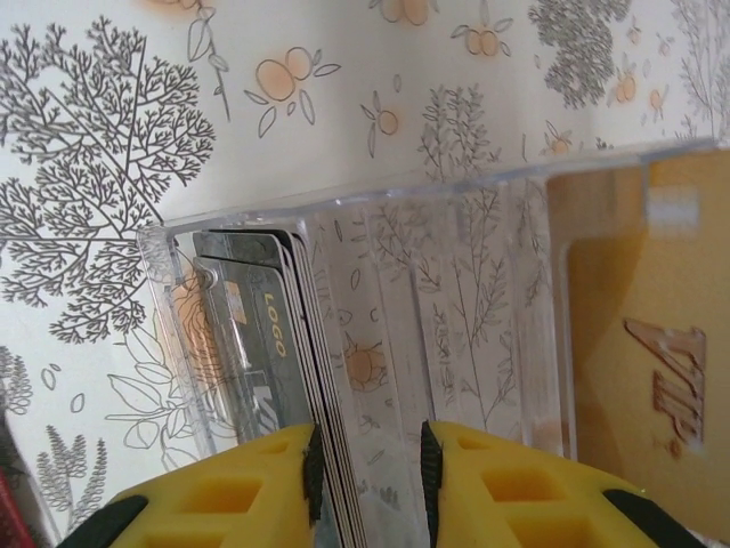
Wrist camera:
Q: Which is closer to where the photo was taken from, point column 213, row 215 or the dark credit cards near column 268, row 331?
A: The dark credit cards near column 268, row 331
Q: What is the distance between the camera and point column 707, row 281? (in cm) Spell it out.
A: Eight centimetres
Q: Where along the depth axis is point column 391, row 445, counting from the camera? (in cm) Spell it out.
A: Eighteen centimetres
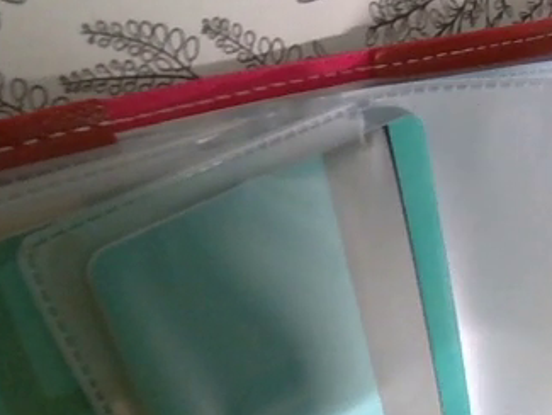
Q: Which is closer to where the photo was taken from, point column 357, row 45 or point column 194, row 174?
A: Point column 194, row 174
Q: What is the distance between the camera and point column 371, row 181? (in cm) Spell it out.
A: Ten centimetres
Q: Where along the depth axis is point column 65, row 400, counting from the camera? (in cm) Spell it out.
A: Eight centimetres
